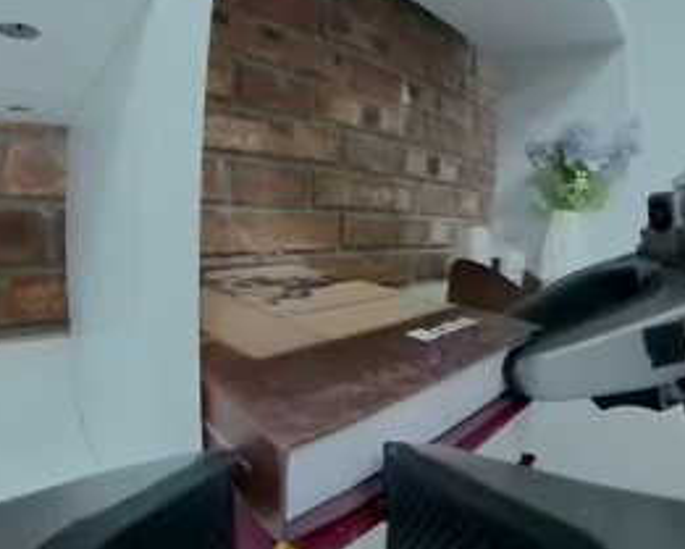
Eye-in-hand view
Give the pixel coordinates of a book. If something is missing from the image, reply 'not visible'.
column 355, row 387
